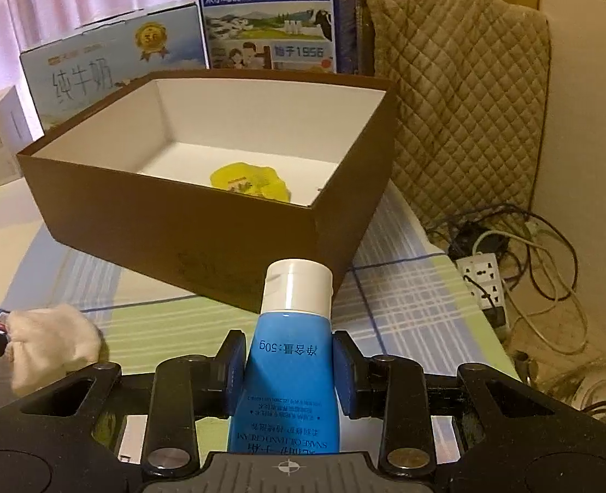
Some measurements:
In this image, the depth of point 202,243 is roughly 299 millimetres.
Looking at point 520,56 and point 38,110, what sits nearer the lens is point 38,110.
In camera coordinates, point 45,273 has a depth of 384 millimetres.
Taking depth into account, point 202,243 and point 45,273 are 225 millimetres apart.
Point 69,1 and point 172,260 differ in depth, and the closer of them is point 172,260.
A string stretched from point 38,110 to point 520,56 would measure 862 millimetres.
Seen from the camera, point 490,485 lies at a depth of 49 millimetres.
